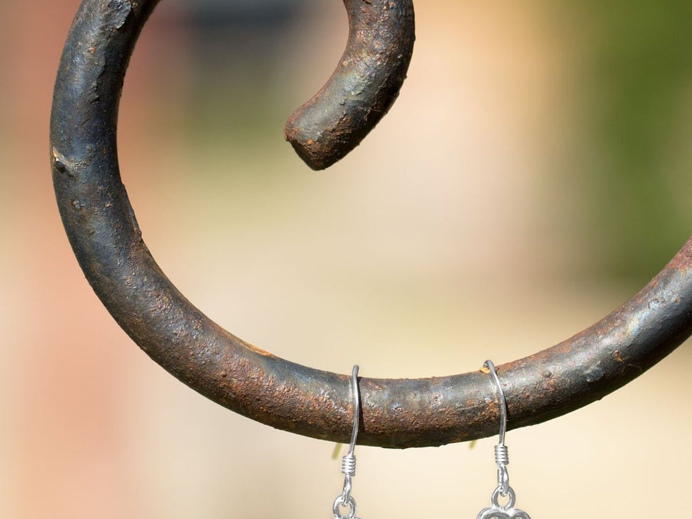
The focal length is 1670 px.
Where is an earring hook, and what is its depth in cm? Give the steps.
Pixel: (351, 454)
Endpoints: (339, 516), (356, 363)
Apparent size = sqrt((356 - 339)**2 + (516 - 363)**2) = 154 px
True size ~ 1.8 cm
Distance from the camera = focal length * true size / apparent size = 1670 * 1.8 / 154 = 19.5 cm
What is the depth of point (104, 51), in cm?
18.6
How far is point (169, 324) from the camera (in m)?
0.190
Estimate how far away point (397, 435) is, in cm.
19.4
